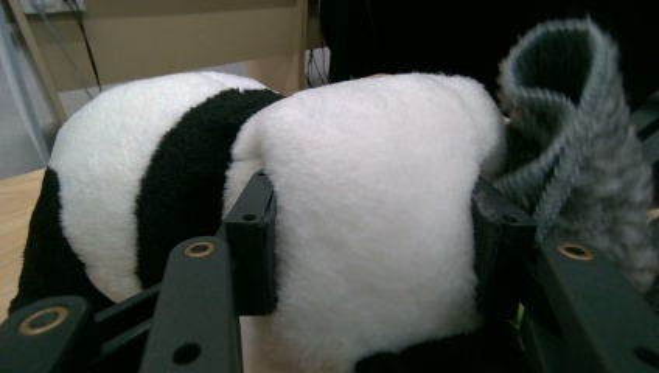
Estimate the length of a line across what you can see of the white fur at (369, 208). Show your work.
Actual size ≈ 6.8 cm
Endpoints: (353, 80), (387, 350)
Apparent size = √((387 − 353)² + (350 − 80)²) = 272 px
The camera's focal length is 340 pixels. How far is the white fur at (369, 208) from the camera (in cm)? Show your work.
Depth = focal length × actual size / apparent size = 340 × 6.8 / 272 = 8.5 cm
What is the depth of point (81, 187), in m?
0.101
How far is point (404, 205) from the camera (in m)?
0.077
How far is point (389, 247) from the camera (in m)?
0.076
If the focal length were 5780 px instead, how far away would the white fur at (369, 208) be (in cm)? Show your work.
Depth = focal length × actual size / apparent size = 5780 × 6.8 / 272 = 144.5 cm
